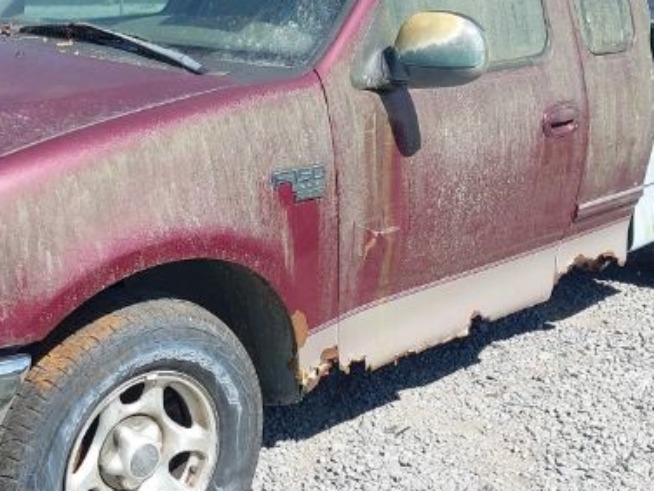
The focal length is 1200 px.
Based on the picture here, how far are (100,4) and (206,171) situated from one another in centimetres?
132

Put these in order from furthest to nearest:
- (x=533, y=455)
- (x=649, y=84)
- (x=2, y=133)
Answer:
(x=649, y=84) > (x=533, y=455) > (x=2, y=133)

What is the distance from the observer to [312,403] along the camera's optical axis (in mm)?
4491

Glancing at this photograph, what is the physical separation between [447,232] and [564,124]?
0.75m

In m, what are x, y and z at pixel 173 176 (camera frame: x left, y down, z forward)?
(0.39, -0.17, 2.99)

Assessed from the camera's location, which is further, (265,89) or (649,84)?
(649,84)

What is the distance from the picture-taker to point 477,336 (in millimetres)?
5296

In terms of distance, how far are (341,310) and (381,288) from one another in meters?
0.19

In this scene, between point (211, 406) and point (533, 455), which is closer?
point (211, 406)

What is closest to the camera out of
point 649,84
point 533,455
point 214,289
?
point 214,289

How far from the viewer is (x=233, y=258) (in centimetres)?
317

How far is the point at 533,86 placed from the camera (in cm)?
423

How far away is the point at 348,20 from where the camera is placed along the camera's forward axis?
3555 mm

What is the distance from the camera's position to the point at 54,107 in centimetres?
299

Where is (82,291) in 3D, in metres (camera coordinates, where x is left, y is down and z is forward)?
(0.58, 0.11, 2.81)

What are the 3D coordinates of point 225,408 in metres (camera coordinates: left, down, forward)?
(0.28, 0.45, 3.31)

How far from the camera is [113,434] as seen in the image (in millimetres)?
3097

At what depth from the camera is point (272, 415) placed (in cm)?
435

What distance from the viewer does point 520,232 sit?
4.29 meters

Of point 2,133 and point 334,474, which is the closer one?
point 2,133

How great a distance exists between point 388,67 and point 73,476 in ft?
4.93

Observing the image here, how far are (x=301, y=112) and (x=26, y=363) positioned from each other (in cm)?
108

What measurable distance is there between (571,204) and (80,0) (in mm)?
1925
